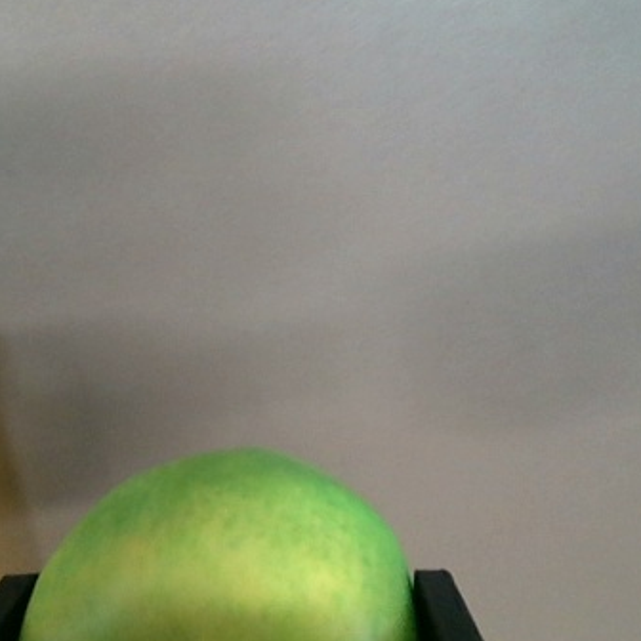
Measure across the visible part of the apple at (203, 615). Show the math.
Real size: about 6.8 cm
Endpoints: (25, 615), (414, 615)
Apparent size = 414 - 25 = 389 px
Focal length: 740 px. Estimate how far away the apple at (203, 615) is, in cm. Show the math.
Distance from the camera = focal length * real size / apparent size = 740 * 6.8 / 389 = 12.9 cm
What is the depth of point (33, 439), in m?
0.320
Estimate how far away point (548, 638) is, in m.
0.377
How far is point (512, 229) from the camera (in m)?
0.295
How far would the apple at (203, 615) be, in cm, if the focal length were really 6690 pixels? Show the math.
Distance from the camera = focal length * real size / apparent size = 6690 * 6.8 / 389 = 116.9 cm
